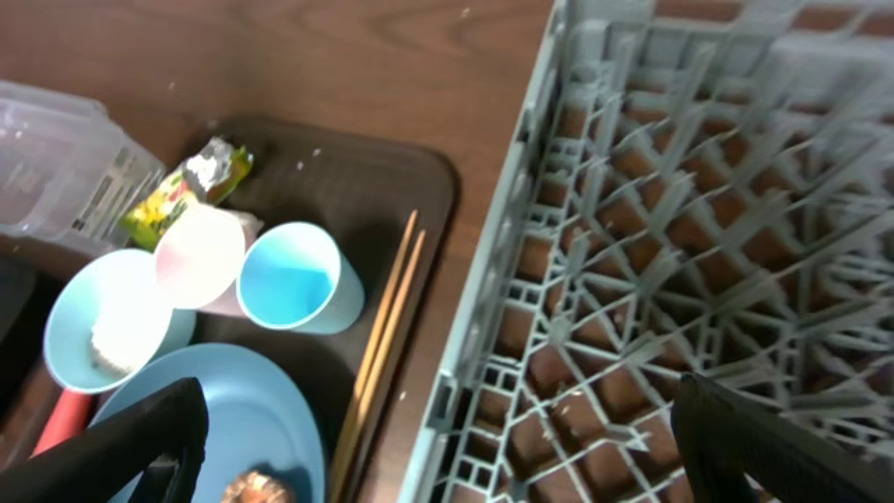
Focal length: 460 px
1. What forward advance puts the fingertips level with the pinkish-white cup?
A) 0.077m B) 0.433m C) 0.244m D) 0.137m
C) 0.244m
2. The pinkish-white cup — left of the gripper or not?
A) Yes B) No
A) Yes
